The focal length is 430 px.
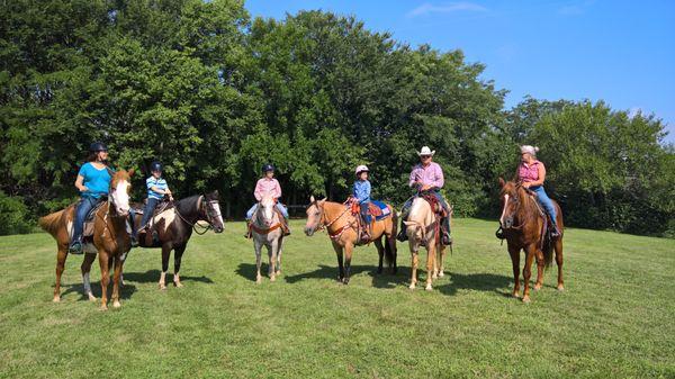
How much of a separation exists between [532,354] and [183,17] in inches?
1359

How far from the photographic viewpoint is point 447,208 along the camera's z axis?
10.3 meters

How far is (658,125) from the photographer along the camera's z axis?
3525 cm

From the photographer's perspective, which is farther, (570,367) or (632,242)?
(632,242)

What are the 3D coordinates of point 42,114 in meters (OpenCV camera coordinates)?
(-18.33, -4.68, 26.70)

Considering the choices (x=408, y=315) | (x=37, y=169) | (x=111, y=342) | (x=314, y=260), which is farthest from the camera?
(x=37, y=169)

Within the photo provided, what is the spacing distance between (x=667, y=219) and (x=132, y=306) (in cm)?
3947

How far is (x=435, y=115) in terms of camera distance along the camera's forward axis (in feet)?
136

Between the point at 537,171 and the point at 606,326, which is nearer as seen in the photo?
the point at 606,326

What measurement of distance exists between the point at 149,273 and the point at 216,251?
4.66 metres

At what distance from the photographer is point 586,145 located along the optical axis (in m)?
36.9

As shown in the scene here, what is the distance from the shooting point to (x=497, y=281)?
1087 centimetres

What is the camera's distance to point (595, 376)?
5.31 m

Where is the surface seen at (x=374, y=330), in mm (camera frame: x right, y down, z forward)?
(593, 2281, 6980)

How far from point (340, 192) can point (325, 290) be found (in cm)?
3245

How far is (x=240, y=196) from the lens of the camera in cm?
4131

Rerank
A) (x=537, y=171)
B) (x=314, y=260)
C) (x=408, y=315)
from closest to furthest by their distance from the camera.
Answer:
(x=408, y=315)
(x=537, y=171)
(x=314, y=260)

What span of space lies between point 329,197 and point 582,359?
34619 mm

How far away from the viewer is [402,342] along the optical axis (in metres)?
6.43

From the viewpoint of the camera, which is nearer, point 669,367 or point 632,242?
point 669,367

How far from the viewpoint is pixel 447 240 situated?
34.1ft

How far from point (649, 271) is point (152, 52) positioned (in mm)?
29417

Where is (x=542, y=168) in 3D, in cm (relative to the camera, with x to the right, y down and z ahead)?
(451, -47, 945)
